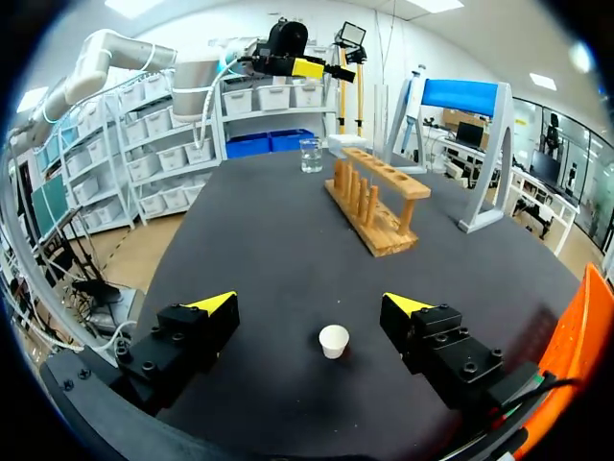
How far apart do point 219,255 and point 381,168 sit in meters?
0.258

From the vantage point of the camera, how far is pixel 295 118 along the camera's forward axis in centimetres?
220.5

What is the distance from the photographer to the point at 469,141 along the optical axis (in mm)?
1521

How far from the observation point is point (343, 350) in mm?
144

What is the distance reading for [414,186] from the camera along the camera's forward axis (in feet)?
0.698

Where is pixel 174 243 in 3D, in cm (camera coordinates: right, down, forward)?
(-22.4, 3.0, 27.6)

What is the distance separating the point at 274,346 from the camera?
150 mm

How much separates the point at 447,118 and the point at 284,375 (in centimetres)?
362.7

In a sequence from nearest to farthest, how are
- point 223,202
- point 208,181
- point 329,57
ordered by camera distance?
point 223,202
point 208,181
point 329,57

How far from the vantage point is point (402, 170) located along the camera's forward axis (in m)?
0.511

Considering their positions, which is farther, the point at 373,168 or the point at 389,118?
the point at 389,118

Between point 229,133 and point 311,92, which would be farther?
point 229,133

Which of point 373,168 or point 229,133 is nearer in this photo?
point 373,168

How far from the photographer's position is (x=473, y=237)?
25.4cm

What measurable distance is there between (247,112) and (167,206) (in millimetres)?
1327

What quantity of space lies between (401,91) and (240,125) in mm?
2174

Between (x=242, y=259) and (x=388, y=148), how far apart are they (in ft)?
1.450

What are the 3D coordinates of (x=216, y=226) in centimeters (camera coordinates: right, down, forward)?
(-16.1, 0.2, 31.8)

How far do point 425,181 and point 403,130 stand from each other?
2.561m

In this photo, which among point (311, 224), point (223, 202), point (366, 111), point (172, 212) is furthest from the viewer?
point (366, 111)

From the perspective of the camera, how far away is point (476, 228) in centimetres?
26.9

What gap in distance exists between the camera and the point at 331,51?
140.9 cm

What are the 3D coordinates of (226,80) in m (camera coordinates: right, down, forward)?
(-0.832, -1.427, 1.492)
